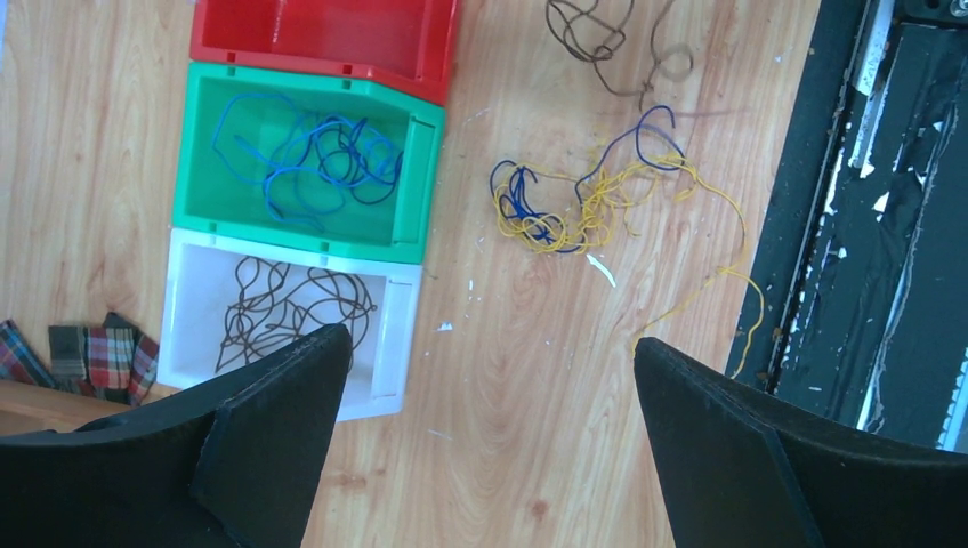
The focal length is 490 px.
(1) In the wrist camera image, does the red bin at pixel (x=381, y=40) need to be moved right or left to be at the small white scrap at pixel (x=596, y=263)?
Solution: Right.
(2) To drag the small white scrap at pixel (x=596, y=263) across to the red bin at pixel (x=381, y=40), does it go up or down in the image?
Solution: Up.
